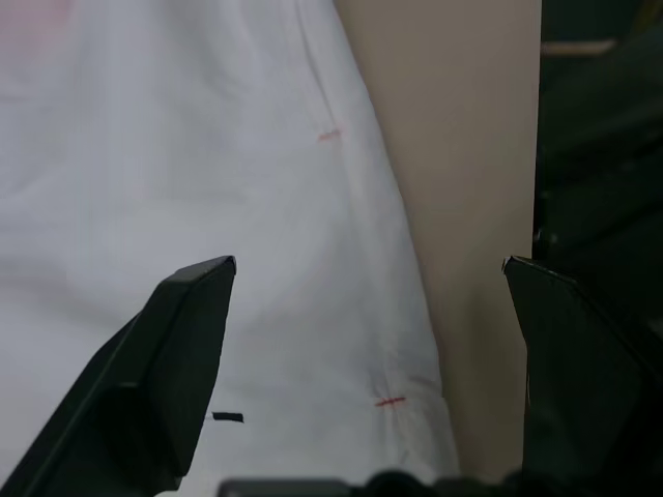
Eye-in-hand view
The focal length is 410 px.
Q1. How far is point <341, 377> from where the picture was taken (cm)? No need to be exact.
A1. about 18 cm

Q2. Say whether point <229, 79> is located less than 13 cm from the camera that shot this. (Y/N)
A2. N

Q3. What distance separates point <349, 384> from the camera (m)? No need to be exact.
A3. about 0.18 m

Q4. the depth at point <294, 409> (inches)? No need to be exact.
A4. about 7 in

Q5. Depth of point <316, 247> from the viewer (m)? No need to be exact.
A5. about 0.19 m

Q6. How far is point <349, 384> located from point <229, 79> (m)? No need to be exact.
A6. about 0.17 m

